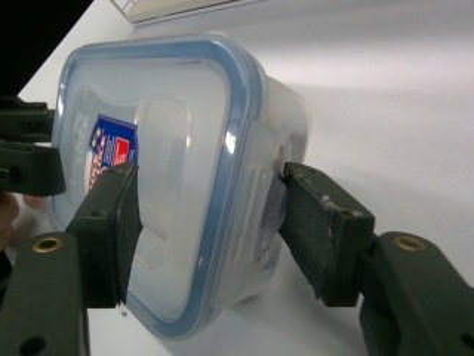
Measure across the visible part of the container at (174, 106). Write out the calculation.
Physical size: about 9.0 cm
Edges: (155, 333), (192, 35)
Apparent size = sqrt((192 - 155)^2 + (333 - 35)^2) = 300 px
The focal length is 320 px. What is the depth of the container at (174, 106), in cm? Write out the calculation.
Depth = focal length * physical size / apparent size = 320 * 9.0 / 300 = 9.6 cm
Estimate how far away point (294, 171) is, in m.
0.093
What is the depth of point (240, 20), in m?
0.241
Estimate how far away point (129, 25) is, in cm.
37.4
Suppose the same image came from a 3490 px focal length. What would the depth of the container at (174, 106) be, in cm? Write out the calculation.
Depth = focal length * physical size / apparent size = 3490 * 9.0 / 300 = 104.7 cm
